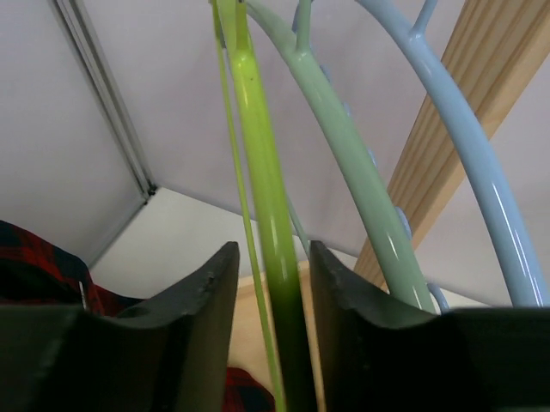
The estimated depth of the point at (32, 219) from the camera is 52.1 centimeters.
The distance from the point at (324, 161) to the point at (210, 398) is 44.4 centimeters.
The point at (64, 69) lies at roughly 49.3 centimeters from the camera.
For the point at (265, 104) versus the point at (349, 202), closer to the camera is the point at (265, 104).
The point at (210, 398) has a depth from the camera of 8.8 centimeters.
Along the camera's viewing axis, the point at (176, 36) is 44.4 centimeters out.
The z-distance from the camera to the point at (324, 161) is 50.6 centimeters.
